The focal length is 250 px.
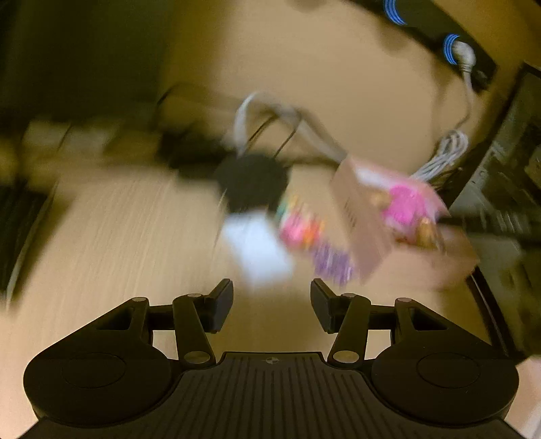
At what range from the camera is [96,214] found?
23.5 cm

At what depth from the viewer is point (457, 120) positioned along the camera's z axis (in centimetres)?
38.7

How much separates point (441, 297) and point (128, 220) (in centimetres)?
43.1

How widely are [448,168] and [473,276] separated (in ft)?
0.764

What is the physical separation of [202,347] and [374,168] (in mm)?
398

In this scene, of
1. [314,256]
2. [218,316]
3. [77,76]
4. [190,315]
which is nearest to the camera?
[190,315]

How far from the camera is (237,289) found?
0.764 ft

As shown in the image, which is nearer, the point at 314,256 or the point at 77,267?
the point at 77,267

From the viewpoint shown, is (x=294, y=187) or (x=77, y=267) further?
(x=294, y=187)

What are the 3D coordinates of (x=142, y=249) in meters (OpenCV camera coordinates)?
(-0.128, 0.025, 0.228)

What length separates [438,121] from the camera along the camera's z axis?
39.1 cm

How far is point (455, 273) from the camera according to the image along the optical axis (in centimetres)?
29.2

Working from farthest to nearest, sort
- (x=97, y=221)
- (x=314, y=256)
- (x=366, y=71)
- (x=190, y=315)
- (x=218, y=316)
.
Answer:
1. (x=366, y=71)
2. (x=314, y=256)
3. (x=97, y=221)
4. (x=218, y=316)
5. (x=190, y=315)

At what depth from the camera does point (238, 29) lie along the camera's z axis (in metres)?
0.274

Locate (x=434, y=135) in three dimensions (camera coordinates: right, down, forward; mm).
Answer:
(322, -177, 412)

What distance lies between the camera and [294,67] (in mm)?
322

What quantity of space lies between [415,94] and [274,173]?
0.309 metres

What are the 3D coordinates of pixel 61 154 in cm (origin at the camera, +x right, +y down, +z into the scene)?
(-32.1, -10.6, 27.7)

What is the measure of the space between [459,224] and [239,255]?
0.727 ft

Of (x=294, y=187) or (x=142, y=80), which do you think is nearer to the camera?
(x=142, y=80)

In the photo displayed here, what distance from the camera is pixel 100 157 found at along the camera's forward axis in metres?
0.300

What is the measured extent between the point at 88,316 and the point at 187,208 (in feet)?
0.549

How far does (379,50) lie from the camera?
303 millimetres
